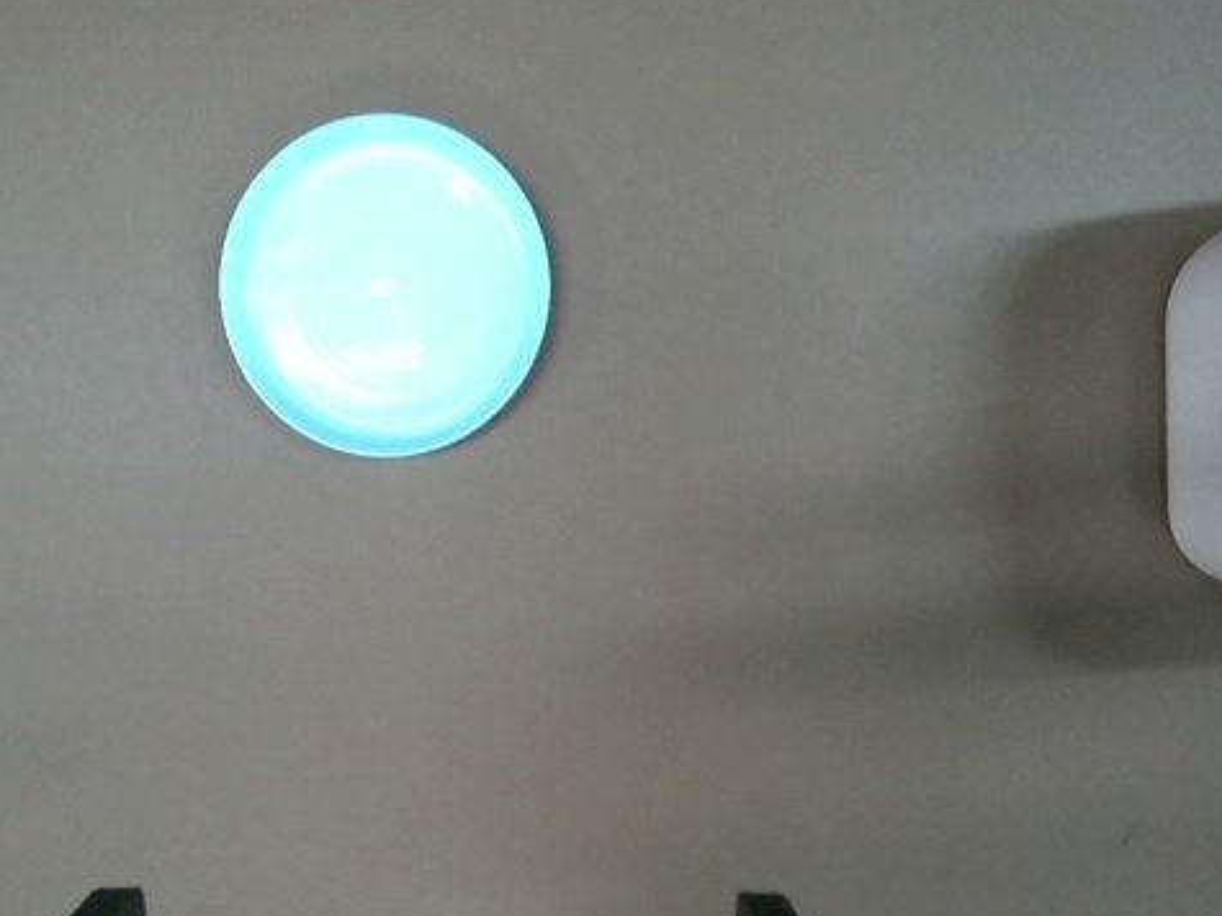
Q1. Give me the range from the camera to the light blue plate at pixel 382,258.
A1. 561 mm

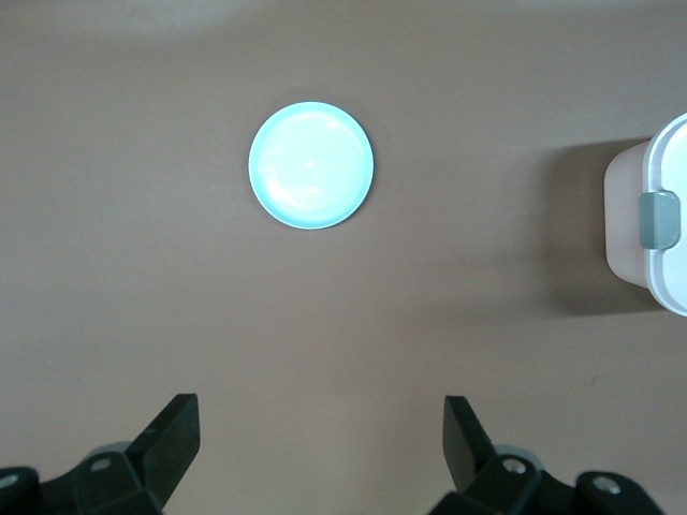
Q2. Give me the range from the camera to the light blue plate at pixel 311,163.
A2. 625 mm

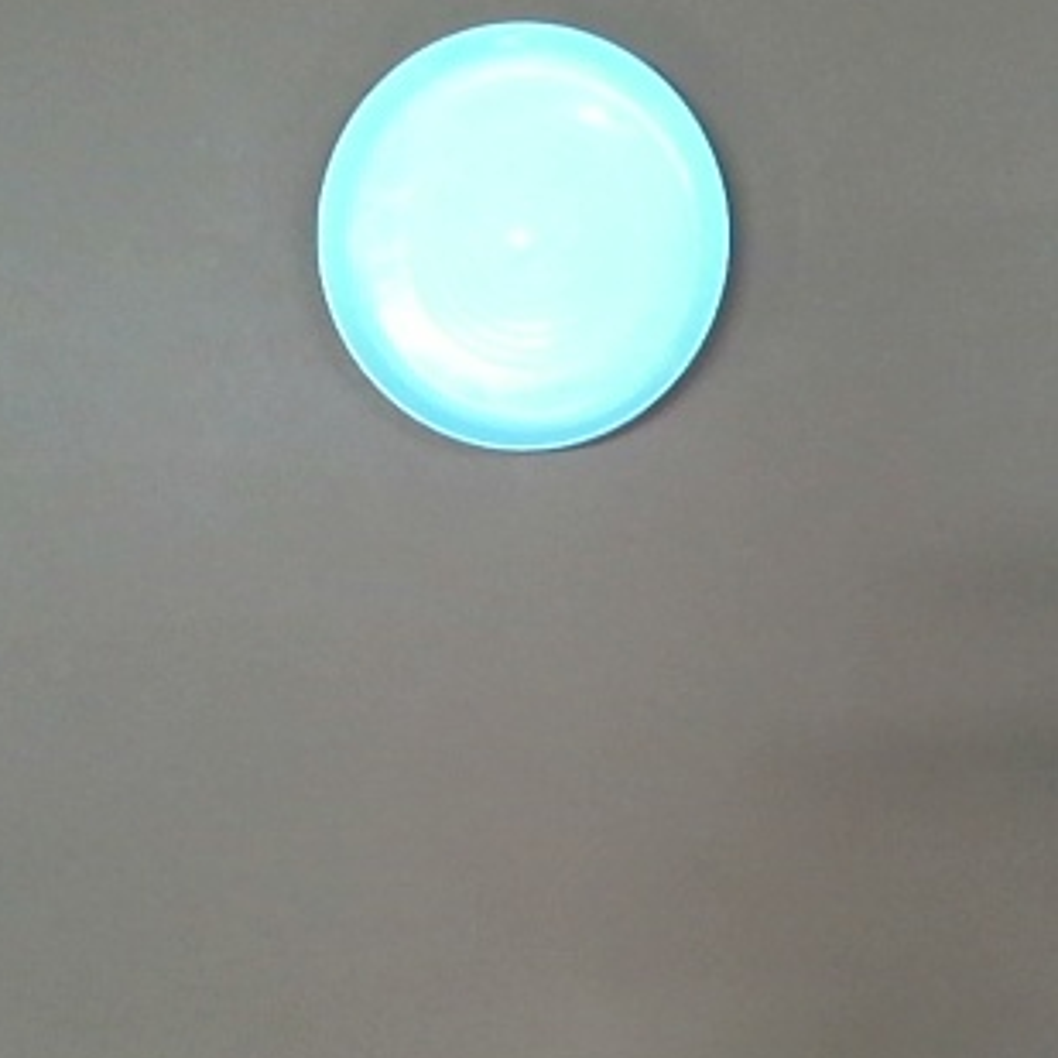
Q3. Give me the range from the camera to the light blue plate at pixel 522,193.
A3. 598 mm

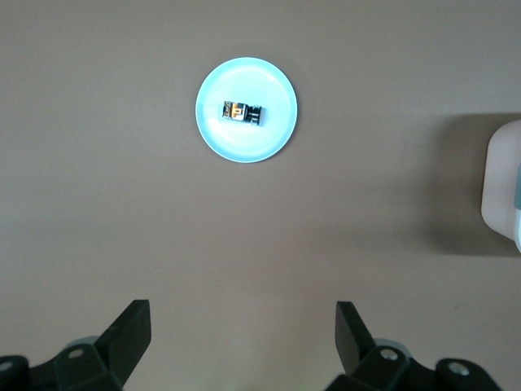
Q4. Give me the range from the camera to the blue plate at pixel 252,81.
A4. 569 mm

